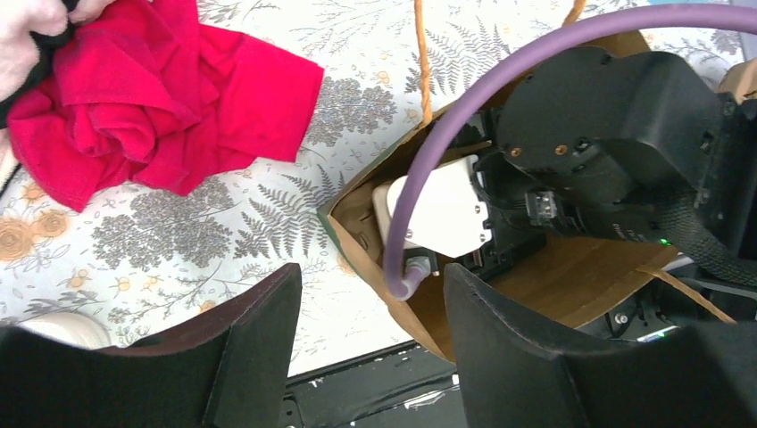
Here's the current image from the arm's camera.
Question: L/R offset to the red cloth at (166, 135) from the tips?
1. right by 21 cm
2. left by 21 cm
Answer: 2

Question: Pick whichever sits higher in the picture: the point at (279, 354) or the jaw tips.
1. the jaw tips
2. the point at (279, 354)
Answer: 1

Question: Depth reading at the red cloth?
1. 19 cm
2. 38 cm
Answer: 2

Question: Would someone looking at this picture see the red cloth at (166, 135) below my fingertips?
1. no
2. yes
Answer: 1

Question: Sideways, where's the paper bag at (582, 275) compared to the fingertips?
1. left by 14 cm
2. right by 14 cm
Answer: 2

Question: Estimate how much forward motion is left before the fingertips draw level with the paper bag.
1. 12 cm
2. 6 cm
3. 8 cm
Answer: 2

